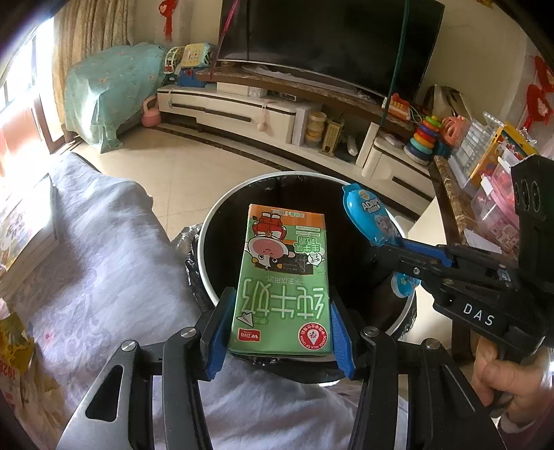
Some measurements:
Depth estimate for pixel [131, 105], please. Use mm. 1016 mm, roughly.
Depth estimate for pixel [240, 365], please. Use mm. 128 mm, roughly.
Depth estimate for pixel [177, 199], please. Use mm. 876 mm, roughly.
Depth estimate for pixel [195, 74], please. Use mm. 930 mm, roughly.
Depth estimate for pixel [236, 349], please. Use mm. 84 mm, roughly.
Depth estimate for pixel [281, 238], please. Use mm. 122 mm, roughly.
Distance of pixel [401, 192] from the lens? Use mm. The depth is 920 mm.
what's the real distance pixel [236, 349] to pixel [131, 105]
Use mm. About 1680 mm.
